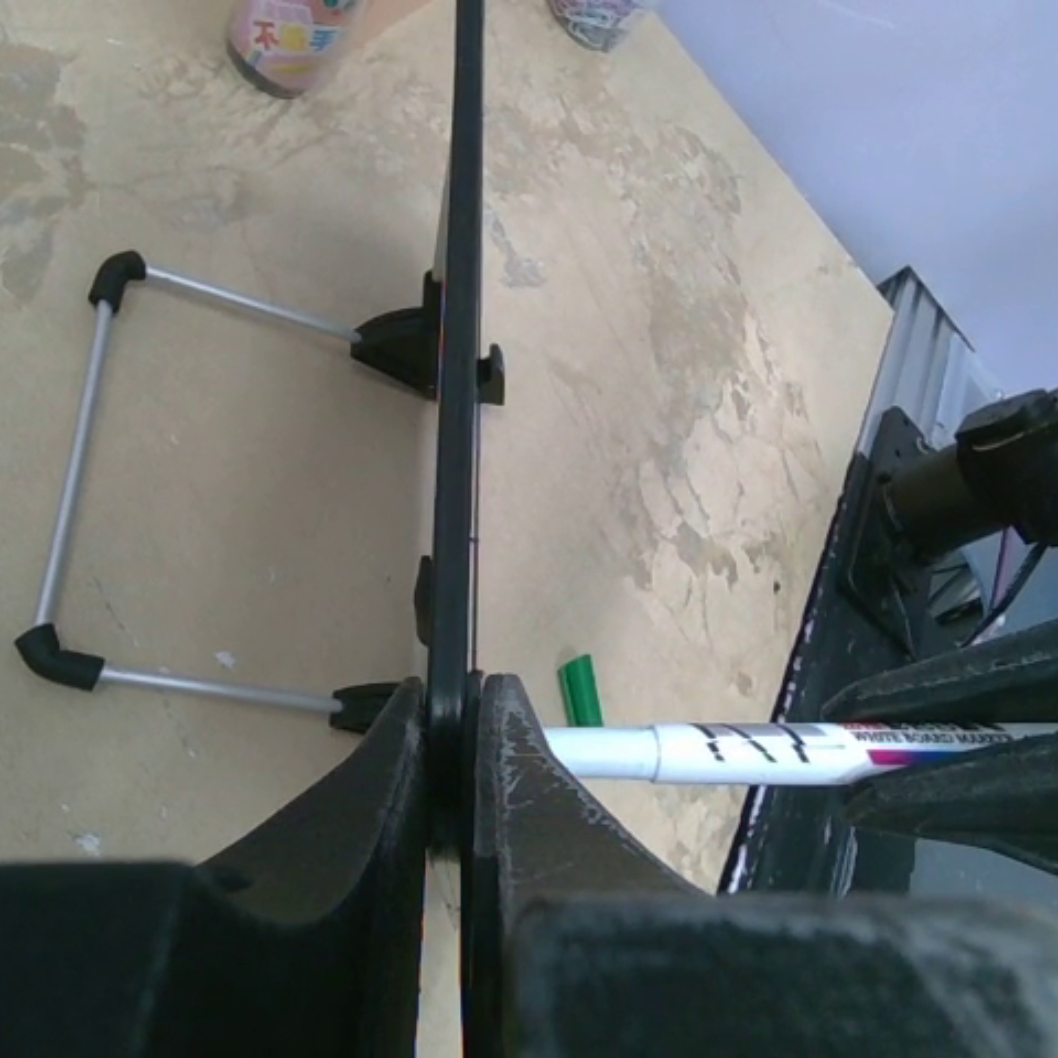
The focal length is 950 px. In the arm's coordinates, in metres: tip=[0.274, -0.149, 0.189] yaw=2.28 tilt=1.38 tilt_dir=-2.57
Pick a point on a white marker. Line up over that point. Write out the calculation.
White marker: at (735, 754)
Going straight down, the gripper lands at: (135, 868)
Offset right in the picture ~ 0.042 m
Offset up in the picture ~ -0.007 m, ignoring height (the point only appears above the landing spot because of the viewpoint)
Picture right, in the arm's axes = (cos(yaw), sin(yaw)) = (cos(2.28), sin(2.28)) = (-0.651, 0.759)
Picture up, in the arm's axes = (-sin(yaw), cos(yaw)) = (-0.759, -0.651)
Move = offset right * picture right + offset up * picture up = 0.042 * (-0.651, 0.759) + (-0.007) * (-0.759, -0.651) = (-0.022, 0.036) m
Target = tip + move = (0.274, -0.149) + (-0.022, 0.036) = (0.252, -0.113) m
Distance to move = sqrt((-0.022)**2 + 0.036**2) = 0.042 m
Lined up before moving (within 0.02 m)? 0.042 >= 0.02, so no
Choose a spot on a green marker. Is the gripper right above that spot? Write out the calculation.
Green marker: at (578, 673)
Going straight down, the gripper lands at: (135, 868)
Offset right in the picture ~ 0.167 m
Offset up in the picture ~ 0.096 m
Picture right, in the arm's axes = (cos(yaw), sin(yaw)) = (cos(2.28), sin(2.28)) = (-0.651, 0.759)
Picture up, in the arm's axes = (-sin(yaw), cos(yaw)) = (-0.759, -0.651)
Move = offset right * picture right + offset up * picture up = 0.167 * (-0.651, 0.759) + 0.096 * (-0.759, -0.651) = (-0.182, 0.064) m
Target = tip + move = (0.274, -0.149) + (-0.182, 0.064) = (0.092, -0.085) m
Distance to move = sqrt((-0.182)**2 + 0.064**2) = 0.193 m
Lined up (within 0.02 m)? 0.193 >= 0.02, so no
